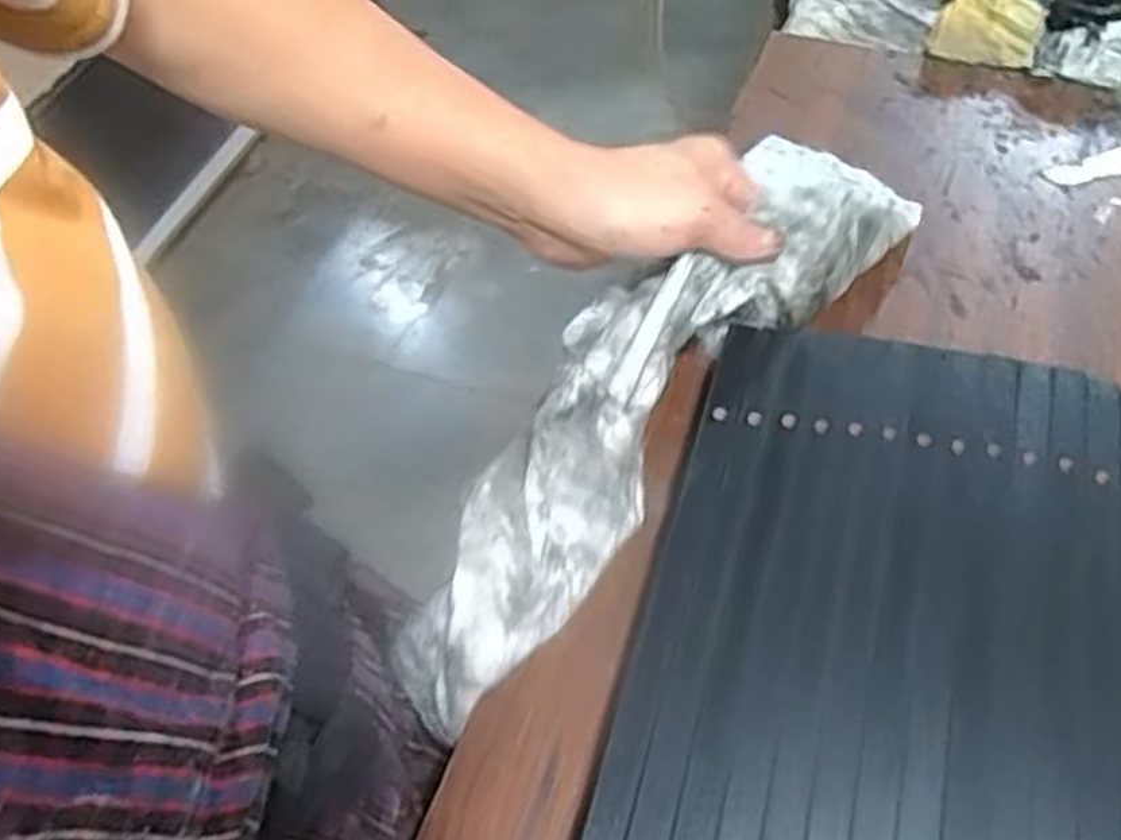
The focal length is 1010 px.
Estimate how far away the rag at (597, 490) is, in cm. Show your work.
Edge pixels: (860, 167), (401, 685)
True span ≈ 33.7 cm
Span in pixels = √((860 − 401)² + (685 − 167)²) = 692 px
Depth = focal length × true span / span in pixels = 1010 × 33.7 / 692 = 49.2 cm
